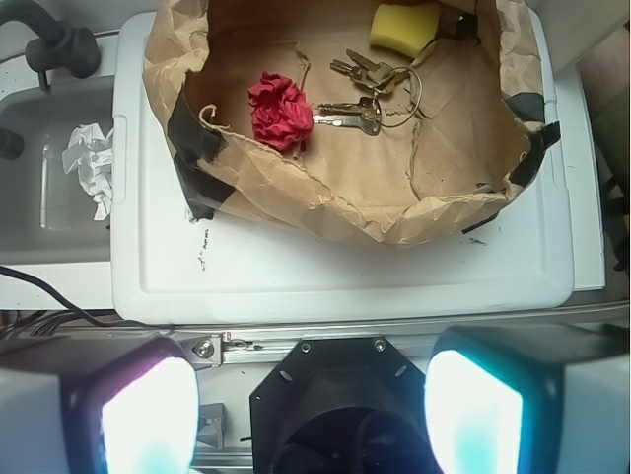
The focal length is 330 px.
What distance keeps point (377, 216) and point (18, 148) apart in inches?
14.25

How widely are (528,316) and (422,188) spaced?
15.3cm

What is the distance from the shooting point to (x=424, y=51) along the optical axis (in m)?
0.275

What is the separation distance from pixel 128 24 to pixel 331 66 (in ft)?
0.684

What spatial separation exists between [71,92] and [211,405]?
1.091 feet

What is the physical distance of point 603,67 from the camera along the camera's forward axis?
284 mm

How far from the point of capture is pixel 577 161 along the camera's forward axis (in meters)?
0.291

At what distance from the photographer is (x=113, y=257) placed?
0.291m

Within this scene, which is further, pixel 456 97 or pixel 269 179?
pixel 456 97

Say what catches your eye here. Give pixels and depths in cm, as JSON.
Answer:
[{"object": "paper bowl", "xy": [326, 202], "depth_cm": 17.7}, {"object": "silver keys", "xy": [370, 114], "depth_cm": 29.3}, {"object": "white lid", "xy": [346, 267], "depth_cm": 28.7}]

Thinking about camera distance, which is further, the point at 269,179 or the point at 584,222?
the point at 584,222

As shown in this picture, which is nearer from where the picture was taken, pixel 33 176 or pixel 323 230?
pixel 323 230

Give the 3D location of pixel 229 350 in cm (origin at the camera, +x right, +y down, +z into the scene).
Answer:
(-6.3, 9.6, 28.7)

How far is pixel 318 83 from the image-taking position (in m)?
0.297

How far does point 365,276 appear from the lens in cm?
28.6

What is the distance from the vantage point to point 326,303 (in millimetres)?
286

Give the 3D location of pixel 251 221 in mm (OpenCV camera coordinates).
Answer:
(-43, -18, 292)

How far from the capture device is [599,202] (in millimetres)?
290
